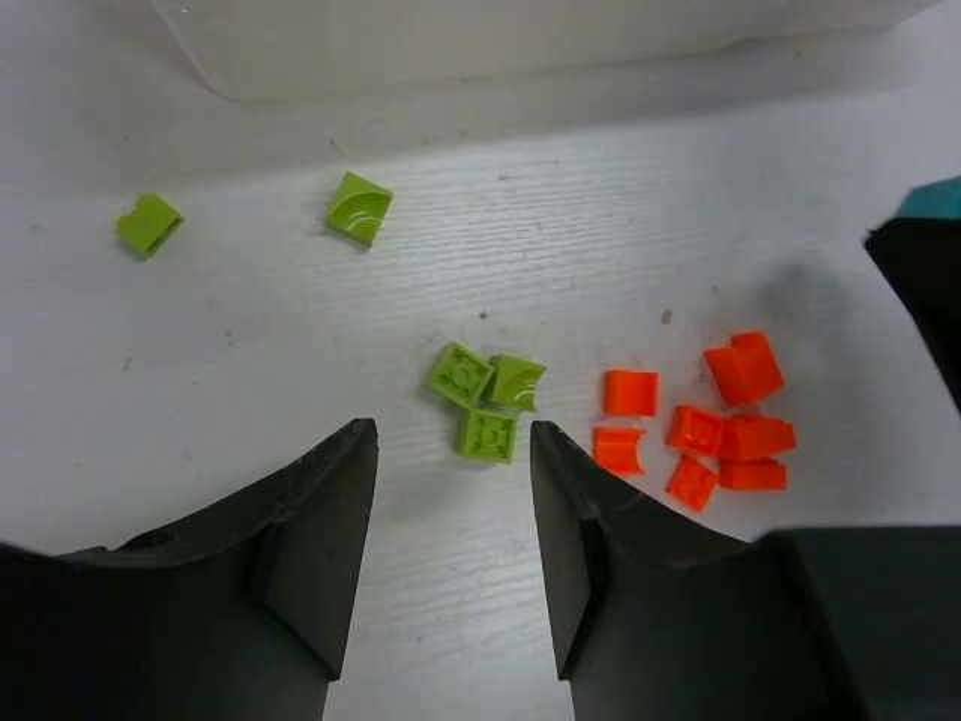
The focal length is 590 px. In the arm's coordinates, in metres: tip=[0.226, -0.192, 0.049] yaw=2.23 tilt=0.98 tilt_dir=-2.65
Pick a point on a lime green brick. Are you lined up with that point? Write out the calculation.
Lime green brick: pixel (461, 374)
Going straight down, the gripper lands at: (431, 428)
Error right in the picture ~ 0.008 m
Error up in the picture ~ 0.017 m
Picture right, in the arm's axes = (cos(yaw), sin(yaw)) = (cos(2.23), sin(2.23)) = (-0.612, 0.790)
Picture up, in the arm's axes = (-sin(yaw), cos(yaw)) = (-0.790, -0.612)
Move = error right * picture right + error up * picture up = 0.008 * (-0.612, 0.790) + 0.017 * (-0.790, -0.612) = (-0.018, -0.004) m
New position = tip + move = (0.226, -0.192) + (-0.018, -0.004) = (0.208, -0.196) m
Distance to move = sqrt((-0.018)**2 + (-0.004)**2) = 0.018 m
Lined up (within 0.02 m)? 0.018 < 0.02, so yes
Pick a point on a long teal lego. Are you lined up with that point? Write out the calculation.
Long teal lego: pixel (916, 206)
Going straight down, the gripper lands at: (431, 428)
Error right in the picture ~ 0.148 m
Error up in the picture ~ 0.070 m
Picture right, in the arm's axes = (cos(yaw), sin(yaw)) = (cos(2.23), sin(2.23)) = (-0.612, 0.790)
Picture up, in the arm's axes = (-sin(yaw), cos(yaw)) = (-0.790, -0.612)
Move = error right * picture right + error up * picture up = 0.148 * (-0.612, 0.790) + 0.070 * (-0.790, -0.612) = (-0.146, 0.074) m
New position = tip + move = (0.226, -0.192) + (-0.146, 0.074) = (0.080, -0.118) m
Distance to move = sqrt((-0.146)**2 + 0.074**2) = 0.164 m
Lined up (within 0.02 m)? 0.164 >= 0.02, so no
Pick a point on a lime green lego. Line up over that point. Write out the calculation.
Lime green lego: pixel (152, 224)
Going straight down, the gripper lands at: (431, 428)
Error right in the picture ~ -0.083 m
Error up in the picture ~ 0.059 m
Picture right, in the arm's axes = (cos(yaw), sin(yaw)) = (cos(2.23), sin(2.23)) = (-0.612, 0.790)
Picture up, in the arm's axes = (-sin(yaw), cos(yaw)) = (-0.790, -0.612)
Move = error right * picture right + error up * picture up = -0.083 * (-0.612, 0.790) + 0.059 * (-0.790, -0.612) = (0.004, -0.102) m
New position = tip + move = (0.226, -0.192) + (0.004, -0.102) = (0.230, -0.294) m
Distance to move = sqrt(0.004**2 + (-0.102)**2) = 0.102 m
Already lined up (within 0.02 m)? 0.102 >= 0.02, so no
